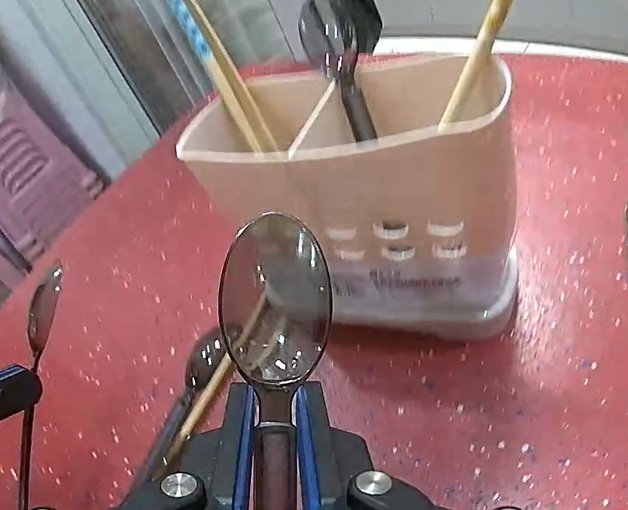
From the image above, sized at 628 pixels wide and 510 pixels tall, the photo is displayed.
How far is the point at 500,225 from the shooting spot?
18.8 centimetres

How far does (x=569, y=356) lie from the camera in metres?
0.210

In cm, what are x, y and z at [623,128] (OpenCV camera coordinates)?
(27.5, -11.5, 32.0)

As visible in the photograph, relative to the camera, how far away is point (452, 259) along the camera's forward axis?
0.204 metres

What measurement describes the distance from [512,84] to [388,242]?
1.072ft

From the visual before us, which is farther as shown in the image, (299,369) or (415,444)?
(415,444)

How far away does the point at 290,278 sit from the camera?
0.437ft

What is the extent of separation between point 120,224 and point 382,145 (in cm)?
39.2

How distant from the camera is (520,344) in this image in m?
0.227

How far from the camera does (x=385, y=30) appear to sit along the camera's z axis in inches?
84.28

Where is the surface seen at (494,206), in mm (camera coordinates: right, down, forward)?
(76, -21, 179)

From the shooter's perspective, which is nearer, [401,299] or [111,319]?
[401,299]

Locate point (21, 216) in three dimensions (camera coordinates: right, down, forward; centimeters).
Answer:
(-96.9, -14.4, 128.1)

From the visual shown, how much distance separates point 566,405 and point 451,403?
6.2 centimetres

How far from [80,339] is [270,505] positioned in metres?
0.322

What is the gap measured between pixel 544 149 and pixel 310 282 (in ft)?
0.964

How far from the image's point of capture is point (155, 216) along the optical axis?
0.457 meters

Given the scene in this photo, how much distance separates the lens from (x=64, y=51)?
3.189ft

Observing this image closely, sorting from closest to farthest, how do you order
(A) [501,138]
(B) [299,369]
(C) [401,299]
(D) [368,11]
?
1. (B) [299,369]
2. (A) [501,138]
3. (C) [401,299]
4. (D) [368,11]

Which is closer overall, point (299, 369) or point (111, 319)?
point (299, 369)

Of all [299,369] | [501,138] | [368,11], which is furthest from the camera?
[368,11]

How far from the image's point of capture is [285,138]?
0.253 metres

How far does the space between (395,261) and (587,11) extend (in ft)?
6.278
